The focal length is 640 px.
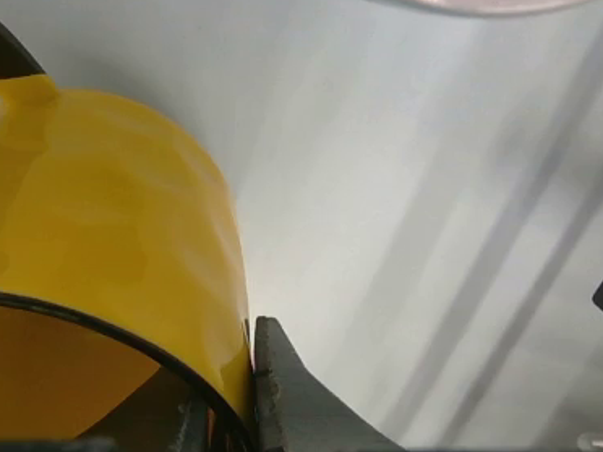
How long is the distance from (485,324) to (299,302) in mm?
69

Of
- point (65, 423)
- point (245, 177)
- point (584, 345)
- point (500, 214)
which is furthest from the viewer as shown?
point (584, 345)

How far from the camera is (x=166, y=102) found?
6.81 inches

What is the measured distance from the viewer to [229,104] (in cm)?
17.7

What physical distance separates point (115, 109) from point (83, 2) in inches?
1.50

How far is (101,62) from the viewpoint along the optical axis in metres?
0.165

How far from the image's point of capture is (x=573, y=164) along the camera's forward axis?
0.210 m

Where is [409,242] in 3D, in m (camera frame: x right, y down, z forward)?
(0.034, 0.005, 0.208)

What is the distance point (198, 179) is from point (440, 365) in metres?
0.129

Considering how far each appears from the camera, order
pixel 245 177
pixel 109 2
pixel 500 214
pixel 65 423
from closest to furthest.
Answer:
pixel 65 423 → pixel 109 2 → pixel 245 177 → pixel 500 214

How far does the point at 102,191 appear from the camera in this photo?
4.26 inches

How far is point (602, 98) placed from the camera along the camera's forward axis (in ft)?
0.667

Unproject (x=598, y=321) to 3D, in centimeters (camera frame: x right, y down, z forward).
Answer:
(10.7, 3.5, 23.8)

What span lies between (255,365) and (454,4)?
0.072m

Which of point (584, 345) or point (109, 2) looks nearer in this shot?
point (109, 2)

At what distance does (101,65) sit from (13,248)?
9.2 centimetres

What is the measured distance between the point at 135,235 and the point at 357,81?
0.330 ft

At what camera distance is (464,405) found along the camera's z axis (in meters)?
0.241

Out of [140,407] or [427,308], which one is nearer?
[140,407]

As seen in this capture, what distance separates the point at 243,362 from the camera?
10.9cm

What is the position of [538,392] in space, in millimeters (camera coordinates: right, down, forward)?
(90, 64, 246)

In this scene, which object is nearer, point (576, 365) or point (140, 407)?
point (140, 407)

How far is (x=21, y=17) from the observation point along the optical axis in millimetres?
157
